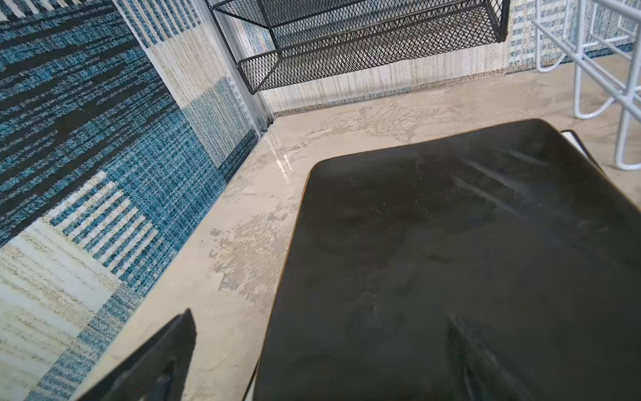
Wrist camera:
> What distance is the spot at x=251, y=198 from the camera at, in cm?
34.0 cm
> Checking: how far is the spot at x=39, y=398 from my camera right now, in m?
0.259 m
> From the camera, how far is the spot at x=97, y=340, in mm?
301 mm
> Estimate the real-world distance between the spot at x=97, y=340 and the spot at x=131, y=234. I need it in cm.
11.2 cm
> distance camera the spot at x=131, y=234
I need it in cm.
33.2 cm
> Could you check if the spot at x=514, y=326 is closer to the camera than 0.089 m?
No
